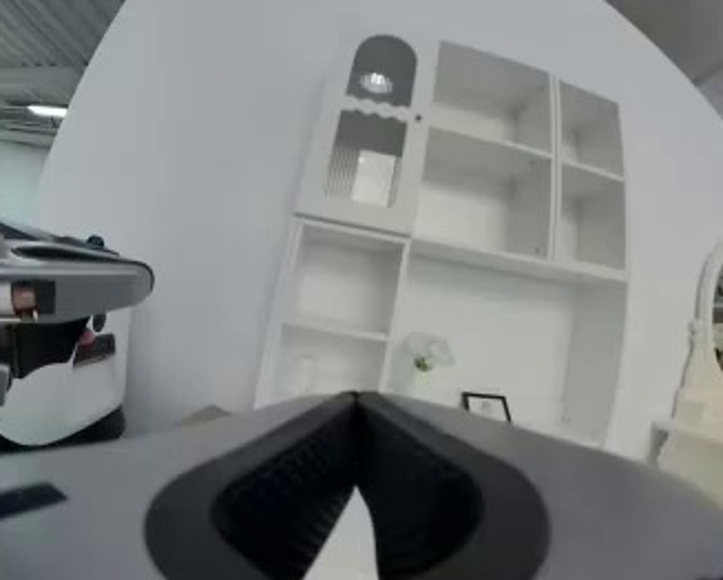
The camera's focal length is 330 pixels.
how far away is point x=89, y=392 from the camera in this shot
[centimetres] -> 67.9
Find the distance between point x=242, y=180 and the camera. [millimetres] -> 1006
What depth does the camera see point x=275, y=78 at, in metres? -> 1.012
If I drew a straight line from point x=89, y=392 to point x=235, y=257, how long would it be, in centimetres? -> 55.1
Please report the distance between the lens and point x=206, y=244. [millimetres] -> 997
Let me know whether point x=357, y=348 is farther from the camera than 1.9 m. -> nope
